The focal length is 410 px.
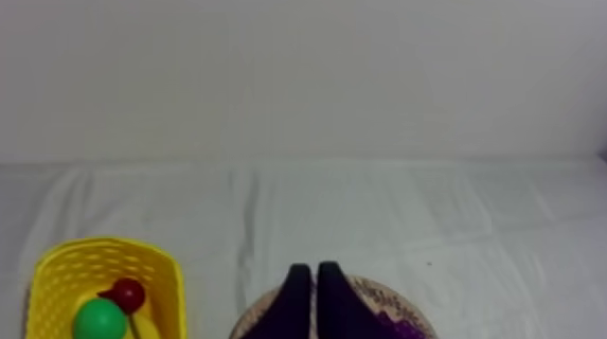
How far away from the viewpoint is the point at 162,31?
1.828 ft

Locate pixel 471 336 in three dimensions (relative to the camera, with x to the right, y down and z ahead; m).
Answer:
(0.269, 0.267, 0.577)

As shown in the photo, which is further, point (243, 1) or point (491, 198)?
point (491, 198)

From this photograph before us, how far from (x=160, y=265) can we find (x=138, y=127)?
27.9 cm

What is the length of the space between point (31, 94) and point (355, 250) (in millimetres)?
616

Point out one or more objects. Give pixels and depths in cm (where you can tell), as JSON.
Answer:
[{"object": "board", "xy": [384, 291], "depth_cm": 63.9}, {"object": "pear", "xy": [97, 326], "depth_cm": 44.1}, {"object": "small red fruit", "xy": [127, 293], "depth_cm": 49.6}, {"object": "grapes", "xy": [410, 337]}, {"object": "basket", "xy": [54, 254], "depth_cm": 43.4}]

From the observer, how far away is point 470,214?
30.90 inches

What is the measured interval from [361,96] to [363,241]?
0.258 m

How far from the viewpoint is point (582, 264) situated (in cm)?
71.1

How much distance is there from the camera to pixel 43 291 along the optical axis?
0.406 metres

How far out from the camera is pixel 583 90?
0.804 metres

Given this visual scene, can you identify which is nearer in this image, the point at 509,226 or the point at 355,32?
the point at 355,32

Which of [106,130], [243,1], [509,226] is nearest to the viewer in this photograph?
[243,1]

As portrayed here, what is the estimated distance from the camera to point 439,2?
60.6 cm

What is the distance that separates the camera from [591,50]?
0.713m

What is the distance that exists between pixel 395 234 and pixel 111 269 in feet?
1.610

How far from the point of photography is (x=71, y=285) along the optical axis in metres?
0.459

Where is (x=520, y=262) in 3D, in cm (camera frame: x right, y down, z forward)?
(42.0, 17.9, 69.9)
